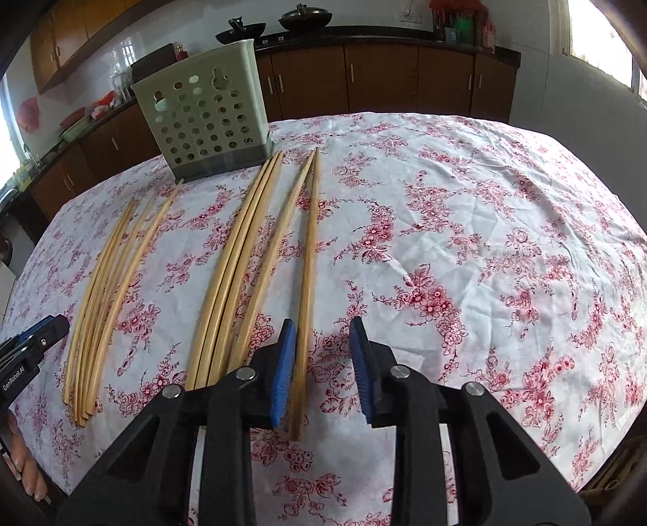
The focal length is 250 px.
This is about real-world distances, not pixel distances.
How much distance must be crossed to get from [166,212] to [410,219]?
0.768ft

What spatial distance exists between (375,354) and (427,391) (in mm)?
27

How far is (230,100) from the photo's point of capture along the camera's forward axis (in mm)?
192

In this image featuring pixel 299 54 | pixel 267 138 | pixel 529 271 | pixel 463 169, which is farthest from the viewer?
pixel 299 54

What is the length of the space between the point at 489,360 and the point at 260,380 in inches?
4.56

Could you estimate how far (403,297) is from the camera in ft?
0.448

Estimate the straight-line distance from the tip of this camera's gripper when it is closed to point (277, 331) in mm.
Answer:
26

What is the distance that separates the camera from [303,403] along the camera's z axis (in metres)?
0.106

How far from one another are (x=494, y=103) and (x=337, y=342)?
178.6 centimetres

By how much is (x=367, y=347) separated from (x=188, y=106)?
259 millimetres

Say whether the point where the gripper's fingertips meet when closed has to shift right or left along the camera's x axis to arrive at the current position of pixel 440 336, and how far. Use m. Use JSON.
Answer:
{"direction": "right", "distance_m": 0.061}

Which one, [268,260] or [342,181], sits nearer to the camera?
[268,260]

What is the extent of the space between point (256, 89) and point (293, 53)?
3.712ft

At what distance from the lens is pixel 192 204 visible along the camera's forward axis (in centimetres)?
22.2

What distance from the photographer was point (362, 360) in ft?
0.292

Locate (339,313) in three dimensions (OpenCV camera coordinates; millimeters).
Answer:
(9, 28, 135)

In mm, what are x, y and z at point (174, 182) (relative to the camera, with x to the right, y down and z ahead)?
(-187, -101, 263)

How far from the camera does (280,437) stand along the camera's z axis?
0.096m

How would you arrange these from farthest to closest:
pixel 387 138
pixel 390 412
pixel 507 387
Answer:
pixel 387 138 → pixel 507 387 → pixel 390 412

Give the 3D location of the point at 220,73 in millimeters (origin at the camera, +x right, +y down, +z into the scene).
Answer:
(-94, -174, 166)

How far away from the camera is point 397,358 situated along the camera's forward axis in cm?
11.6

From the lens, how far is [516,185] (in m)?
0.197

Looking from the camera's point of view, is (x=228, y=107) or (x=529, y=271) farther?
(x=228, y=107)

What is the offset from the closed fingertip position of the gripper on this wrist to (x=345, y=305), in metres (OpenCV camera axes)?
(0.011, -0.013, 0.009)

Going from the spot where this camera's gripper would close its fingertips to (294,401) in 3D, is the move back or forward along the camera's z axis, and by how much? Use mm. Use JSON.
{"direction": "back", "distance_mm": 23}

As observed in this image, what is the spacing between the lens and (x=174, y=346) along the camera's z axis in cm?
12.9

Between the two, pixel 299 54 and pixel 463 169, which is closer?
pixel 463 169
